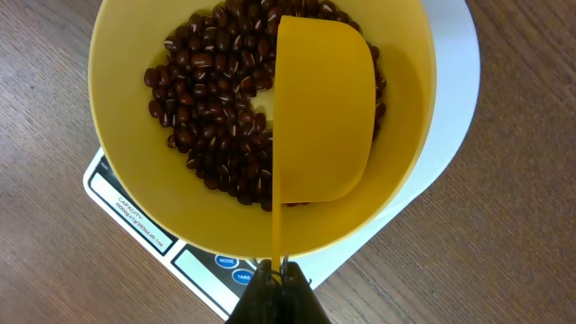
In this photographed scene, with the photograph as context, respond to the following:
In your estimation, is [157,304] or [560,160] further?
[157,304]

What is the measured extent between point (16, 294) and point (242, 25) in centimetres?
27.1

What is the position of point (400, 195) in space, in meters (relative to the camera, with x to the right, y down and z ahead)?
(0.054, 0.016, 0.149)

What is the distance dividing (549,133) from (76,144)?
11.54 inches

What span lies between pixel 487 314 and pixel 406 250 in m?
0.064

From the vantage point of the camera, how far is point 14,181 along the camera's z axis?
21.9 centimetres

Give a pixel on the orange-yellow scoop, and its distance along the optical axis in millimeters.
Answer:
(323, 107), 102 millimeters

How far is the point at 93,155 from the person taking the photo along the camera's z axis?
0.680 ft

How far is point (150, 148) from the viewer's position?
13.6cm

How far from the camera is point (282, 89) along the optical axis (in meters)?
0.100

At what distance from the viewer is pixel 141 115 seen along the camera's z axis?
13.6 centimetres

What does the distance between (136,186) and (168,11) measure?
0.249ft

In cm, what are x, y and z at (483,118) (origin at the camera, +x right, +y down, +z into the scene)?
(11.0, -2.4, 17.3)

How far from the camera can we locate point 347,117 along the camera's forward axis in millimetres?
103

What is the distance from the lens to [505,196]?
0.585 ft

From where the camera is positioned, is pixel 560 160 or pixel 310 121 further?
pixel 560 160

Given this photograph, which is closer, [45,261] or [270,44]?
[270,44]

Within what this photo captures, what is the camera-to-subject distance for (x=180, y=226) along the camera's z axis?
0.119 metres
